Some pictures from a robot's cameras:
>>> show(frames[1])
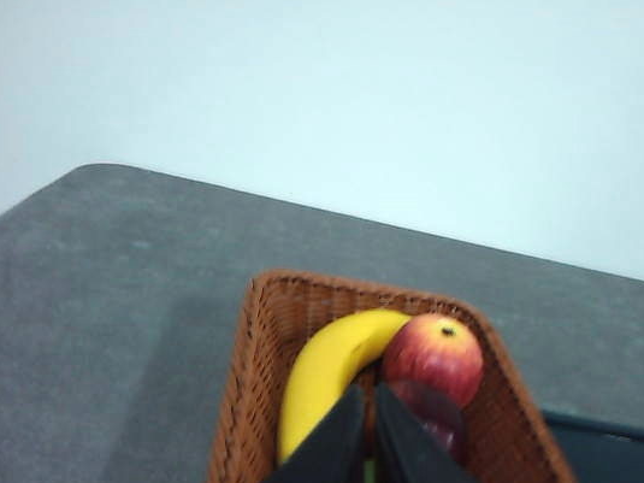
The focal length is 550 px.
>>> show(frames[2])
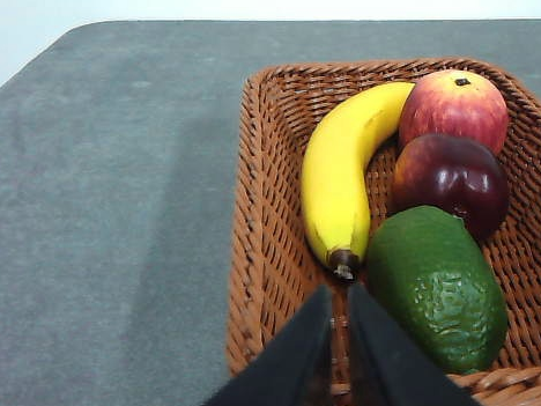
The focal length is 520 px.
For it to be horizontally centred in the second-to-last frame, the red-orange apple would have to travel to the left.
